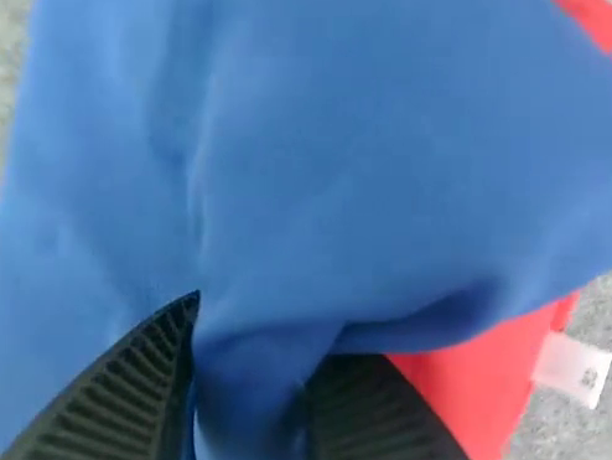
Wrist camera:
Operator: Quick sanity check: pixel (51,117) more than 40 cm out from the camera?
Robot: No
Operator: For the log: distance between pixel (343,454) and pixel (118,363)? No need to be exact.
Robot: 4 cm
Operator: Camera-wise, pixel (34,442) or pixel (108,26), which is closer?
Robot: Pixel (34,442)
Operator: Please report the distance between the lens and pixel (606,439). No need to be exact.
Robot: 25 cm
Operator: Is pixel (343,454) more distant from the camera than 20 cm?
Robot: No
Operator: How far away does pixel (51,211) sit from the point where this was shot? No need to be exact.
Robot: 18 cm
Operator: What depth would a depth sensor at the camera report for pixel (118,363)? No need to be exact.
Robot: 10 cm
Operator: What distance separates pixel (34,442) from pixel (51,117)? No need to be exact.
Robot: 12 cm
